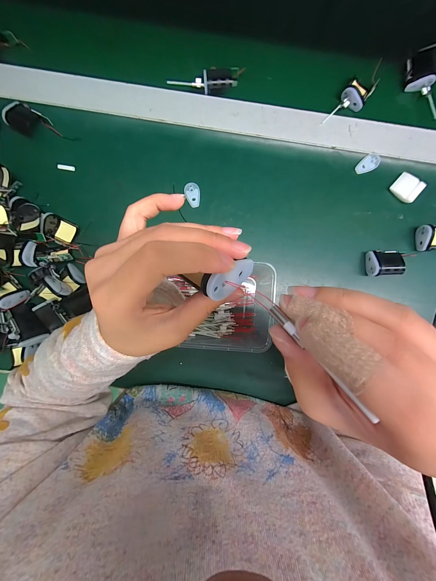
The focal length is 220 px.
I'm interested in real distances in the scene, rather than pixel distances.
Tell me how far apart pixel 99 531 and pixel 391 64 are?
2.056ft

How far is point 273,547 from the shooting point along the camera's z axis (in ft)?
0.487

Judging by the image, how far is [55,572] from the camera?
0.133 m

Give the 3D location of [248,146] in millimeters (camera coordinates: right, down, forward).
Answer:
(46, -216, 330)

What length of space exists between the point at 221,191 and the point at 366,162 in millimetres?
218

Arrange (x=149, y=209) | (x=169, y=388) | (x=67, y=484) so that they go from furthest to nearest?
(x=169, y=388), (x=67, y=484), (x=149, y=209)

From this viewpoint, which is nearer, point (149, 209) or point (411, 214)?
point (149, 209)

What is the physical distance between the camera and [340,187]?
327mm

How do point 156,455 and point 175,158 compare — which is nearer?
point 156,455

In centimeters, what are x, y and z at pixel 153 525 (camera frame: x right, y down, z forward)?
(-4.6, 16.6, 15.5)

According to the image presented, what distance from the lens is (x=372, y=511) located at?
17.3 centimetres

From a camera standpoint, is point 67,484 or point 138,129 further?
point 138,129

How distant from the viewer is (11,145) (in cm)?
32.5

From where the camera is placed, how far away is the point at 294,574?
0.137 meters

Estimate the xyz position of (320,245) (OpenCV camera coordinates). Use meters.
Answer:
(0.154, -0.067, 0.332)

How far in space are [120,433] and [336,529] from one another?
209mm

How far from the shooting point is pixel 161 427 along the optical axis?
0.239m

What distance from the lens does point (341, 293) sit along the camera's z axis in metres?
0.100

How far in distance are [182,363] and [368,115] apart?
1.571ft

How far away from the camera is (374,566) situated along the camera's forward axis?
14.0cm

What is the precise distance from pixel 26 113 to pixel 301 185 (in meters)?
0.407

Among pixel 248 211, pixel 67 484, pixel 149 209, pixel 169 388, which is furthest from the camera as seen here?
pixel 248 211
